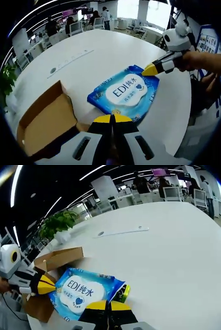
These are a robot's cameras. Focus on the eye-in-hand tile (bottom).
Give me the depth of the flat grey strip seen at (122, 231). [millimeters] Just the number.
392
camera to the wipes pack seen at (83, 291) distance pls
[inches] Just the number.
5.3
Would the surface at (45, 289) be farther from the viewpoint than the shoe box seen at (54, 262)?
No
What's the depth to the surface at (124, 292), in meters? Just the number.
0.151
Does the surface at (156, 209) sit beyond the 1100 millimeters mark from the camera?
No
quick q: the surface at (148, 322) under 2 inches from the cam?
No
